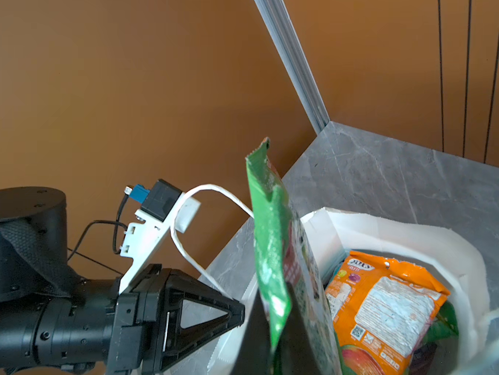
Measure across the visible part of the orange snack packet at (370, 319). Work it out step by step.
True size ≈ 12.0 cm
Edges: (345, 364), (405, 261)
Size in the image = √((405 - 345)² + (364 - 261)²) = 119 px
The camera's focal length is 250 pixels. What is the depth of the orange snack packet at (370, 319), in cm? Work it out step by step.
Distance = focal length × true size / size in the image = 250 × 12.0 / 119 = 25.2 cm
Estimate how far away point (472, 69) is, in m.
0.38
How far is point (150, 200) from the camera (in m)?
0.23
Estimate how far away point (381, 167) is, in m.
0.59
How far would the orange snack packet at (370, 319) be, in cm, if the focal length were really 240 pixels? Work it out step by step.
Distance = focal length × true size / size in the image = 240 × 12.0 / 119 = 24.2 cm
